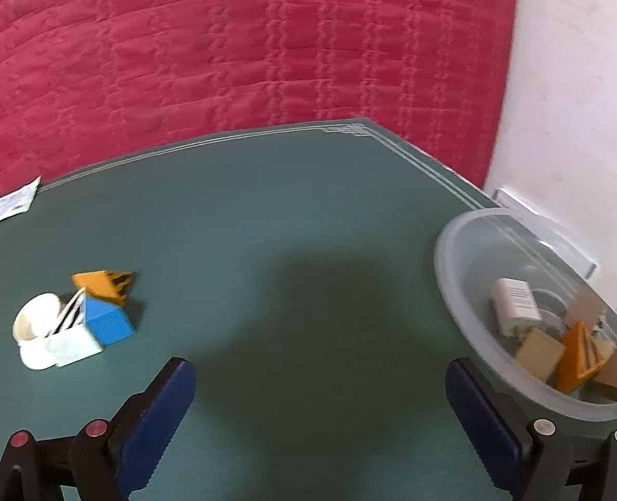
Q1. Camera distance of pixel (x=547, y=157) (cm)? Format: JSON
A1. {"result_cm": 68.8}

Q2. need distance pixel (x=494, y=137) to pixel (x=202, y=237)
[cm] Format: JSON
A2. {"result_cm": 91.4}

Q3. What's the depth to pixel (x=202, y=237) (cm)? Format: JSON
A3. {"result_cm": 29.3}

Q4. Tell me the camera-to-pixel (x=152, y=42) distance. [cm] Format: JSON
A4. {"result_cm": 41.5}

